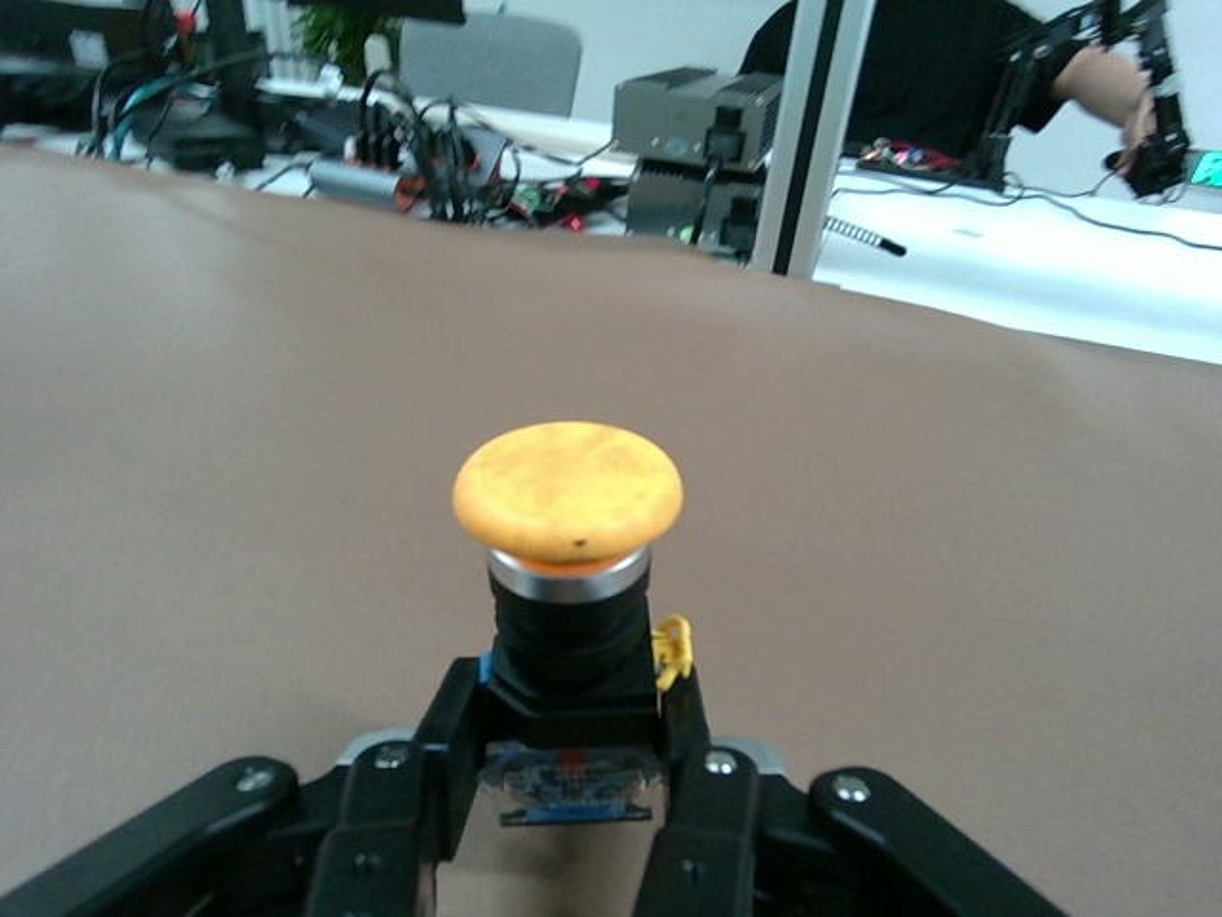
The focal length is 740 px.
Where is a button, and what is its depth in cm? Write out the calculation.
Location: (569, 499)
Endpoints: (451, 497), (682, 497)
Span in pixels = 682 - 451 = 231 px
Actual span: about 3.8 cm
Distance = focal length * actual span / span in pixels = 740 * 3.8 / 231 = 12.2 cm
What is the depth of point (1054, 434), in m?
0.35
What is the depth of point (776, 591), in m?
0.24
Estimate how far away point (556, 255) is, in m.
0.51
